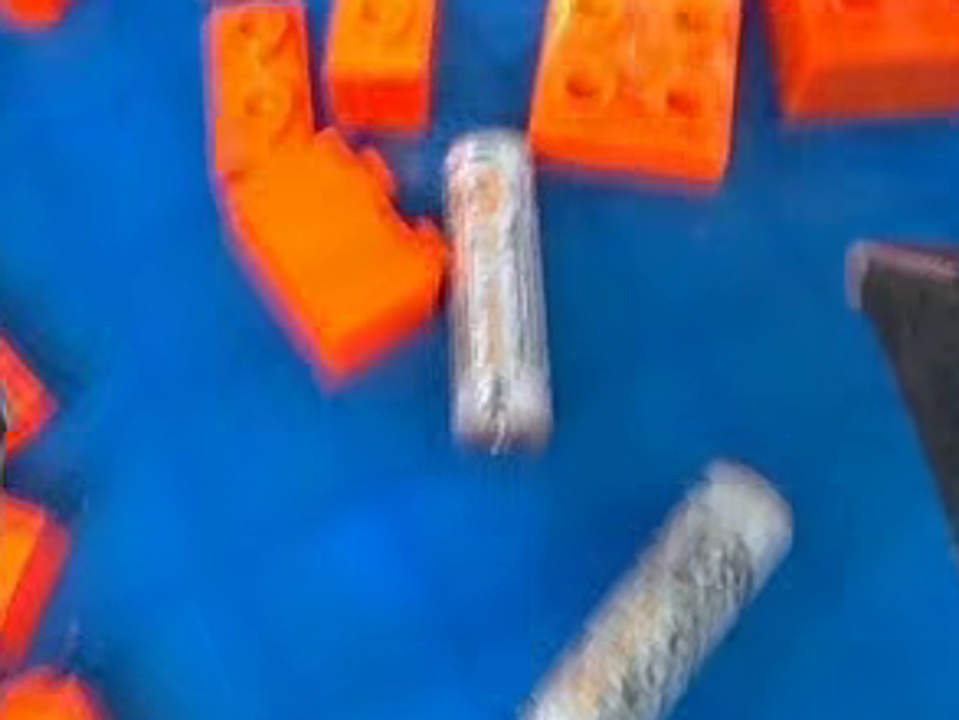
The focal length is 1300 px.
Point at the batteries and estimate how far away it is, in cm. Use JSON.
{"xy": [499, 286], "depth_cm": 19.2}
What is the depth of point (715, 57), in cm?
20.1
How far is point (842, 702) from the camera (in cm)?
17.7
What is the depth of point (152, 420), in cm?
19.3
